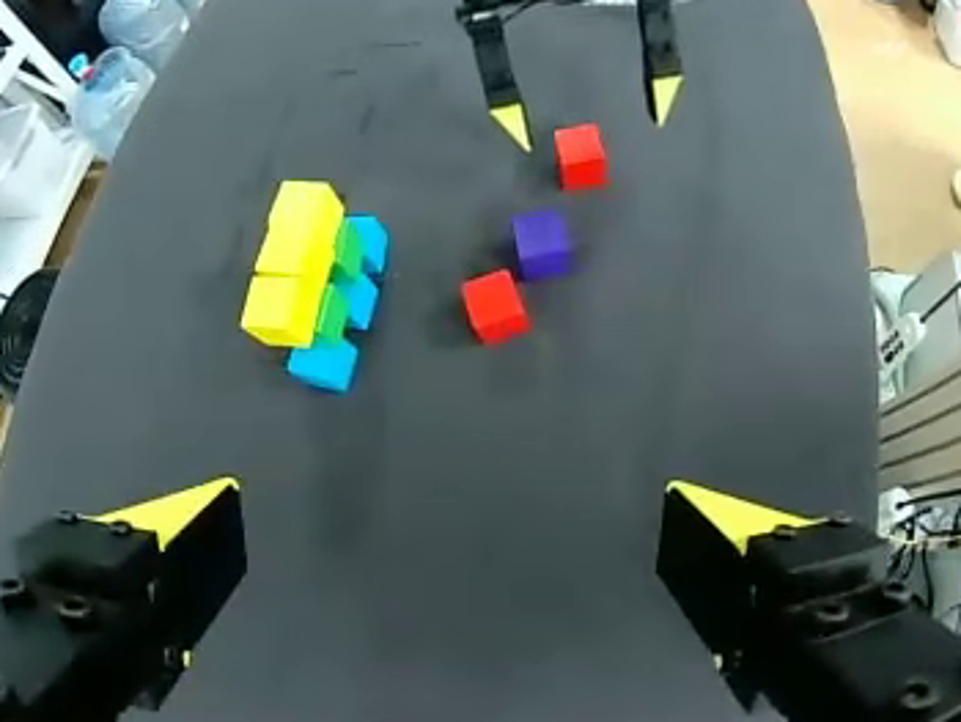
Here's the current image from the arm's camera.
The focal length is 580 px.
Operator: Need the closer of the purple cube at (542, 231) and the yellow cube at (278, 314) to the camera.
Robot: The yellow cube
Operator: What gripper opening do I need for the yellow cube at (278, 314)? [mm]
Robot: 38 millimeters
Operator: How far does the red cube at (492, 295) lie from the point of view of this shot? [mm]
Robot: 338 millimeters
